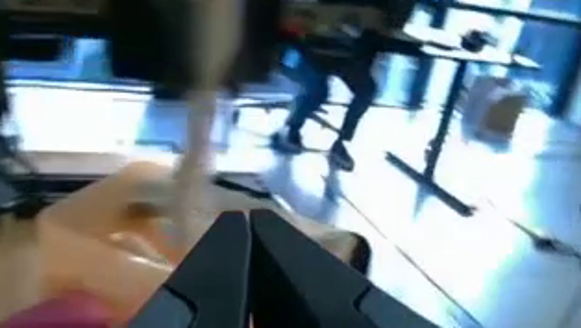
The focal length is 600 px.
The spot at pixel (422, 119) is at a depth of 463 cm.
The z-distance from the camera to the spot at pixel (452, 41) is 313 cm.
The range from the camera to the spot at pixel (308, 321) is 7 cm.
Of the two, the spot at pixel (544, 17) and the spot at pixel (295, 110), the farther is the spot at pixel (544, 17).
